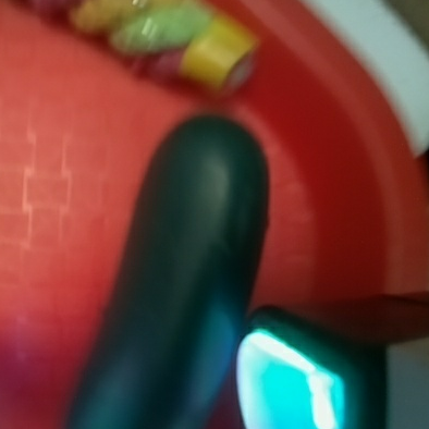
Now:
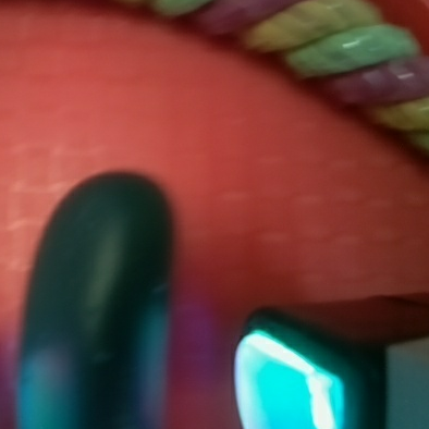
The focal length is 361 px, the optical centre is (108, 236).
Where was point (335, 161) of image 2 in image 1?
[34, 69]
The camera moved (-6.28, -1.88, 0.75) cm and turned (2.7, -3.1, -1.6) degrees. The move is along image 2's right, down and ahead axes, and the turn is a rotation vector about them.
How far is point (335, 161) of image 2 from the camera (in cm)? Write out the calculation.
Same point in image 1: (34, 69)
Lens distortion: too large to triangulate
Estimated depth ~ 7.8 cm
